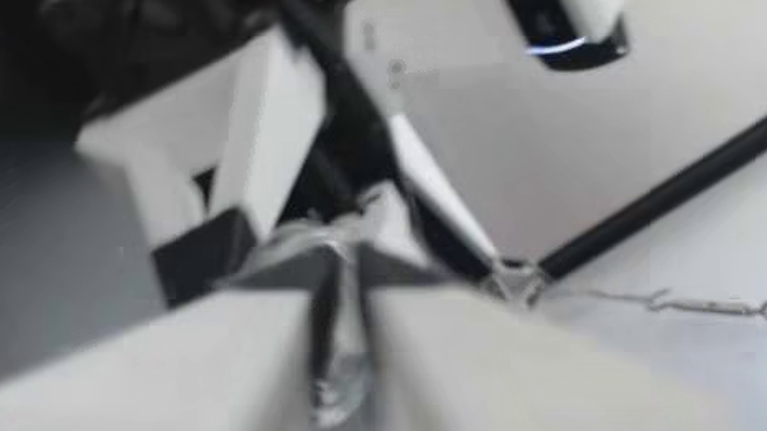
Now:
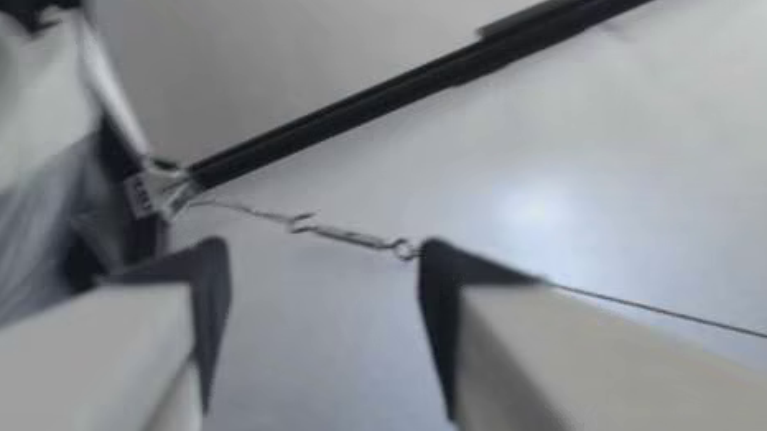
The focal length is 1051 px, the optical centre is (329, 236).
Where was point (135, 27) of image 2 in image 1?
[468, 141]
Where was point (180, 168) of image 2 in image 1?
[531, 265]
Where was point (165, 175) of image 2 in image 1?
[517, 272]
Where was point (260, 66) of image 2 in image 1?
[593, 154]
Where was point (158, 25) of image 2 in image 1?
[489, 135]
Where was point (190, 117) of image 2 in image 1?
[533, 215]
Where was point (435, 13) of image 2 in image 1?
[764, 66]
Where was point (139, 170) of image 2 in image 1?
[491, 271]
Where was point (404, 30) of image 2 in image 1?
[733, 89]
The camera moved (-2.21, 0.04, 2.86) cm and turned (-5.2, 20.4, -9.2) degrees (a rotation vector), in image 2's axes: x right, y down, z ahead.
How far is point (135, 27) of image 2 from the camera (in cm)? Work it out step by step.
Same point in image 1: (468, 141)
Lens distortion: small
With the camera's turn undone = (468, 141) rotated by (5.2, -20.4, 9.2) degrees = (112, 35)
Disparity in x = 112 − 135 = -23 px
Pixels from centre = 112 − 329 = -217 px
Depth = (focal length × move right − pixels from centre × move ahead) ÷ disparity = (1051 × (-2.21) − (-217) × 2.86) ÷ (-23) = (-2322.71 − (-620.62)) ÷ (-23) = -1702.09 ÷ (-23) = 74.0 cm
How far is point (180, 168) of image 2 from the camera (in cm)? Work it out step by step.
Same point in image 1: (531, 265)
Lens distortion: small
With the camera's turn undone = (531, 265) rotated by (5.2, -20.4, 9.2) degrees = (155, 171)
Disparity in x = 155 − 180 = -25 px
Pixels from centre = 155 − 329 = -174 px
Depth = (focal length × move right − pixels from centre × move ahead) ÷ disparity = (1051 × (-2.21) − (-174) × 2.86) ÷ (-25) = (-2322.71 − (-497.64)) ÷ (-25) = -1825.07 ÷ (-25) = 73.0 cm
